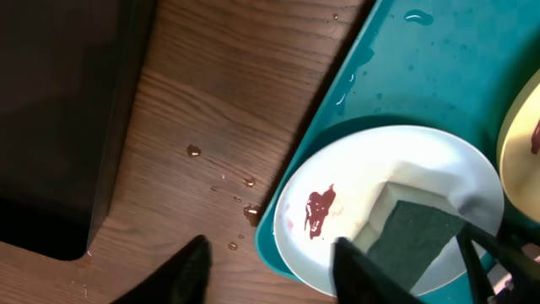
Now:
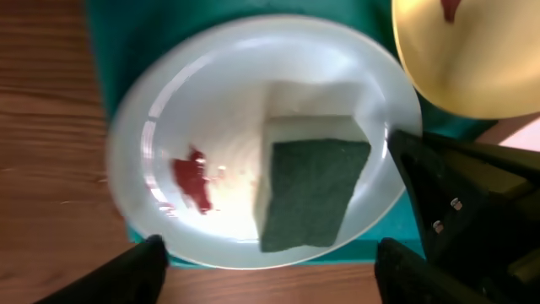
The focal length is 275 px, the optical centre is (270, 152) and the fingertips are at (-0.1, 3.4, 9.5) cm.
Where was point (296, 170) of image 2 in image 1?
[408, 223]
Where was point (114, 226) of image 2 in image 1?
[239, 219]
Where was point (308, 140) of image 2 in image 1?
[421, 204]
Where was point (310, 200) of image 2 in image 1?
[405, 248]
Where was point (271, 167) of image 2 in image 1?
[389, 216]
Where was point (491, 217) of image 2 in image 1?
out of view
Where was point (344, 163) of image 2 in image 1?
[441, 228]
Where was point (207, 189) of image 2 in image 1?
[324, 220]
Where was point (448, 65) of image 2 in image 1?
[524, 178]
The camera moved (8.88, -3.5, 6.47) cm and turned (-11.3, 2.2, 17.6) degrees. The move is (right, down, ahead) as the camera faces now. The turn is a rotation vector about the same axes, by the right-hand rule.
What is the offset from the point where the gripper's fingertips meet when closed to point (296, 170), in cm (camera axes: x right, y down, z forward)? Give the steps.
Same point in image 1: (408, 223)
Lens distortion: small
Without the rotation = (408, 223) rotated by (11.3, -2.2, -17.6) degrees = (399, 126)
Disparity in x = 399 - 296 = 103 px
Pixels from centre = 399 - 270 = 129 px
Depth = (focal length * move right - pixels from centre * move ahead) / disparity = (275 * 8.88 - 129 * 6.47) / 103 = (2442 - 834.63) / 103 = 1607.37 / 103 = 15.6 cm
Right of the camera = (x - centre x) * depth / focal length = (296 - 270) * 15.6 / 275 = 1.5 cm
Down from the camera = (y - centre y) * depth / focal length = (170 - 152) * 15.6 / 275 = 1.0 cm
Offset = (right, down, depth) - fingertips = (1.5, 1.0, 15.6) - (-0.1, 3.4, 9.5) = (1.6, -2.4, 6.1) cm
Between the fingers? no
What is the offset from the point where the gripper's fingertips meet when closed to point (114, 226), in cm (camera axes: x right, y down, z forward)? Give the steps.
Same point in image 1: (239, 219)
Lens distortion: small
Without the rotation = (239, 219) rotated by (11.3, -2.2, -17.6) degrees = (243, 172)
Disparity in x = 243 - 114 = 129 px
Pixels from centre = 243 - 270 = -27 px
Depth = (focal length * move right - pixels from centre * move ahead) / disparity = (275 * 8.88 - (-27) * 6.47) / 129 = (2442 - (-174.69)) / 129 = 2616.69 / 129 = 20.3 cm
Right of the camera ~ -11.7 cm
Down from the camera ~ 5.5 cm
Offset = (right, down, depth) - fingertips = (-11.7, 5.5, 20.3) - (-0.1, 3.4, 9.5) = (-11.6, 2.1, 10.8) cm
Between the fingers? no
